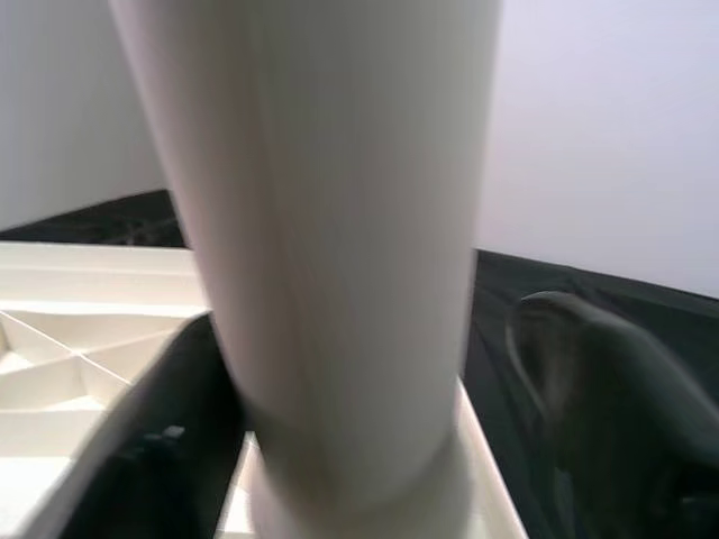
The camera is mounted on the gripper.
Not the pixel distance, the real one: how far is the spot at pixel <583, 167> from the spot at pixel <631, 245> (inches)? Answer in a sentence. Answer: A string stretched from the spot at pixel <583, 167> to the spot at pixel <631, 245> would measure 4.0 in.
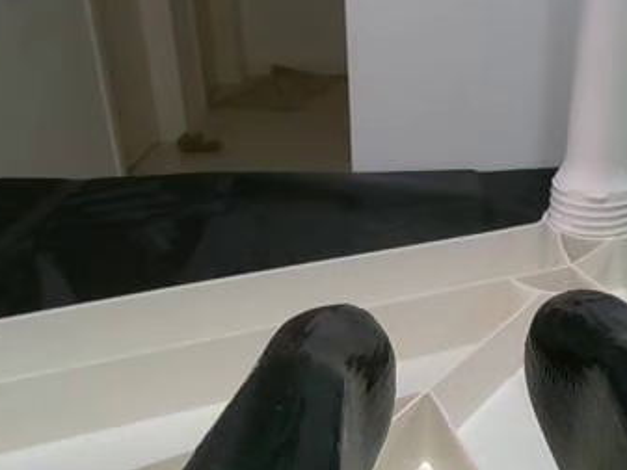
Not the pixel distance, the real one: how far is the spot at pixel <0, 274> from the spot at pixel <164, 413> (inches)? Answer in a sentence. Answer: A string stretched from the spot at pixel <0, 274> to the spot at pixel <164, 413> would measure 8.4 in.
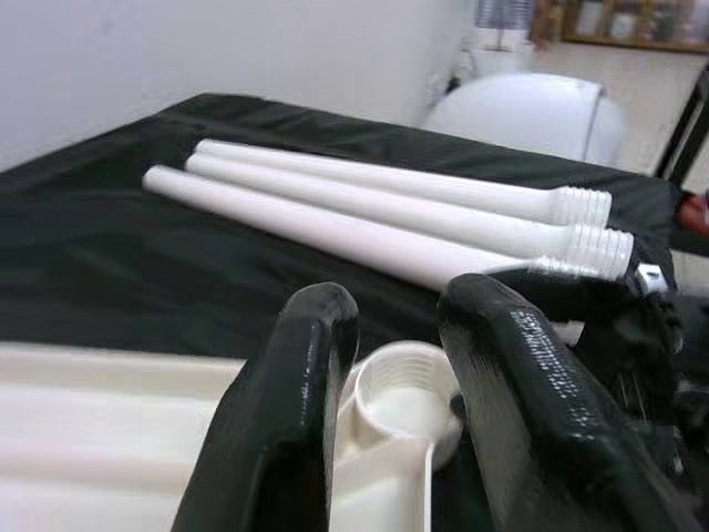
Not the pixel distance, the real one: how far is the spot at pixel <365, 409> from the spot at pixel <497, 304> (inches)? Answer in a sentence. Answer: A string stretched from the spot at pixel <365, 409> to the spot at pixel <497, 304> would measure 5.3 in.
